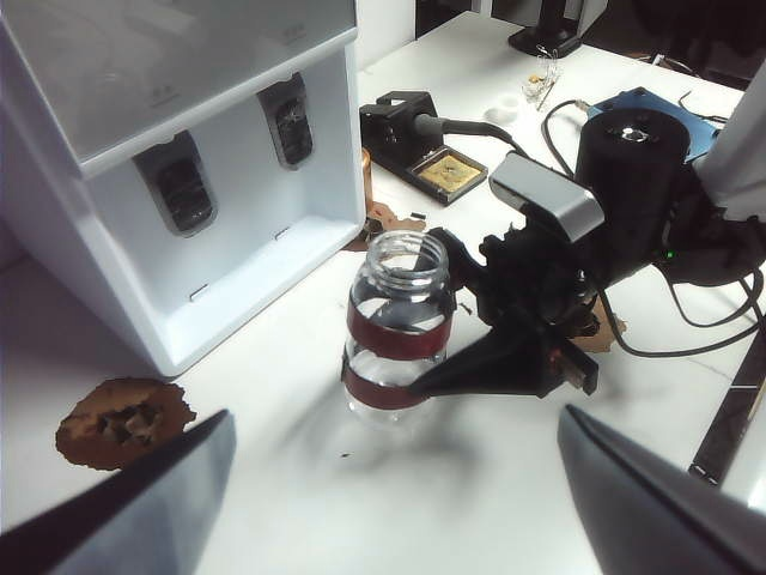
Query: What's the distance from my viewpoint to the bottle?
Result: approx. 28 cm
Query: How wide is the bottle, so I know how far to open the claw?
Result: approx. 6 cm
